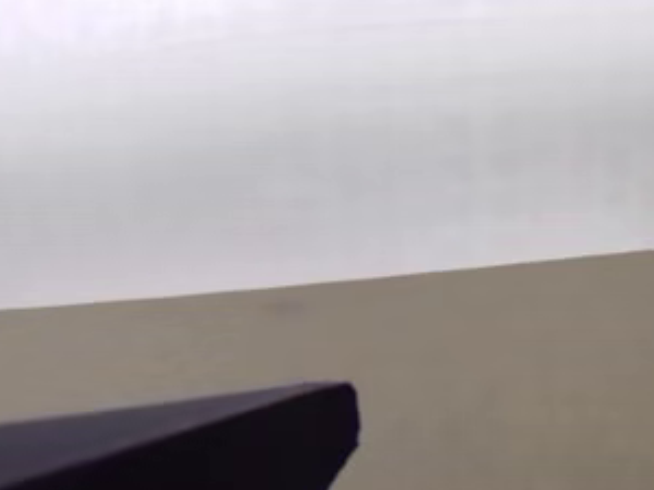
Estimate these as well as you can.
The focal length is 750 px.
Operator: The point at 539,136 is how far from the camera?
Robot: Roughly 61.1 centimetres.
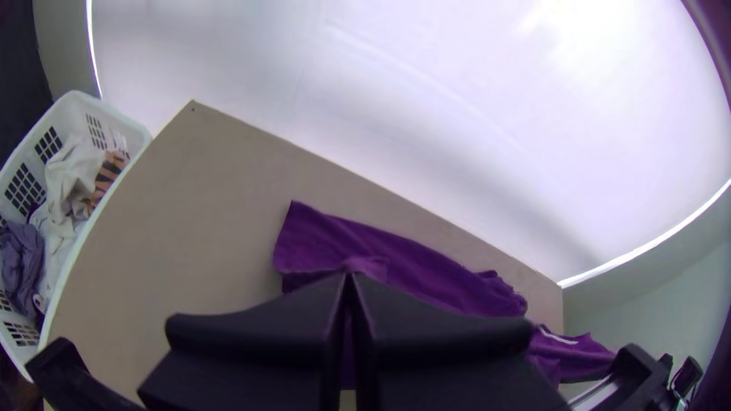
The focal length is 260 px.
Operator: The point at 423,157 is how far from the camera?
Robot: Roughly 49.3 centimetres.
